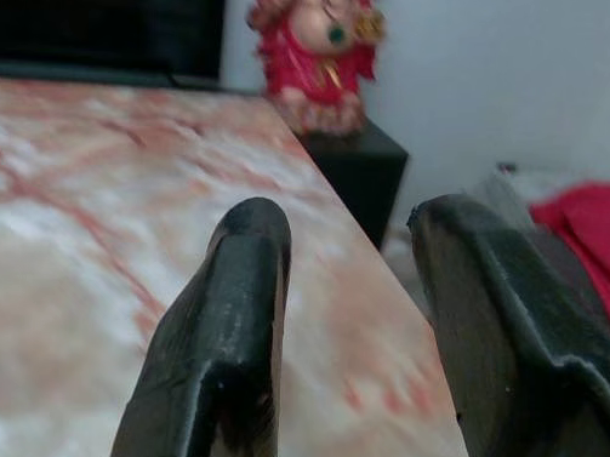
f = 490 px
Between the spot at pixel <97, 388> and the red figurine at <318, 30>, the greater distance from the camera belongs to the red figurine at <318, 30>.
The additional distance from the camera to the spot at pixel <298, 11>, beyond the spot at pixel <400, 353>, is 65.4 cm.
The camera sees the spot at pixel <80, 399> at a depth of 24.7 cm.
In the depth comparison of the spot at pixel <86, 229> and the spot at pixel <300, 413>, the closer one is the spot at pixel <300, 413>.
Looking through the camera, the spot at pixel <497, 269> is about 6.9 cm away.
